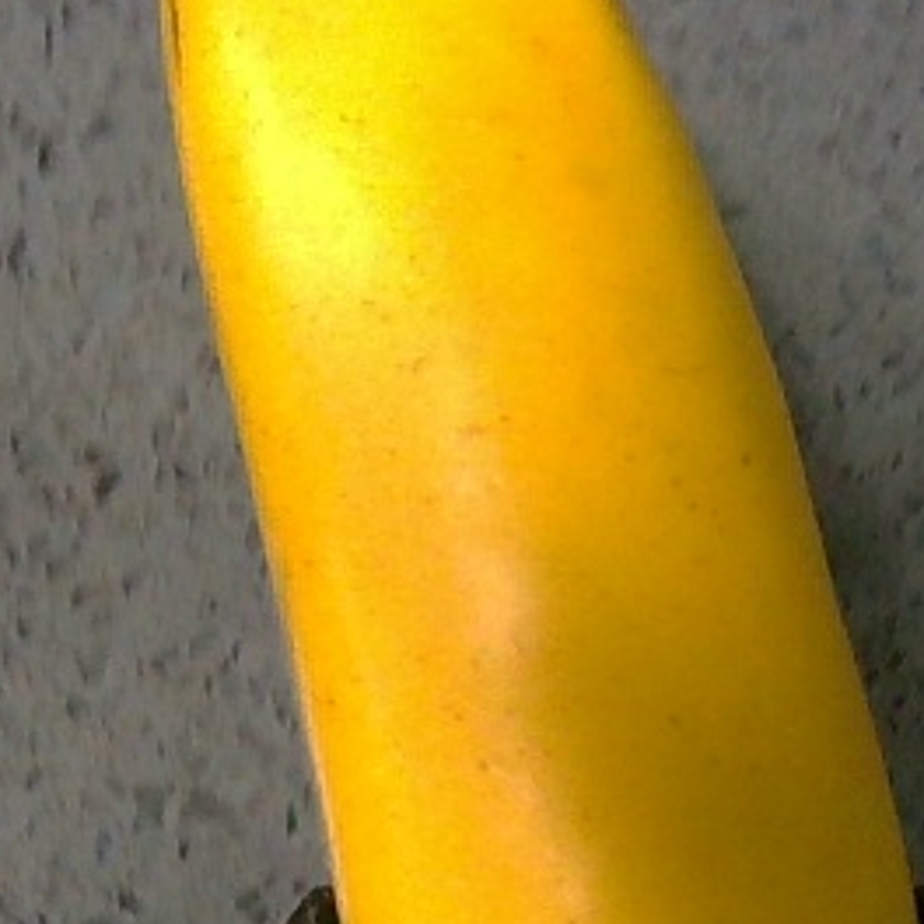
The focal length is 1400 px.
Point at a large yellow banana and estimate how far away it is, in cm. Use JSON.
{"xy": [624, 887], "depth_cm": 7.4}
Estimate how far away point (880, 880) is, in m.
0.081
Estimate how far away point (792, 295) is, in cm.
13.7
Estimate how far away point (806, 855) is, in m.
0.077
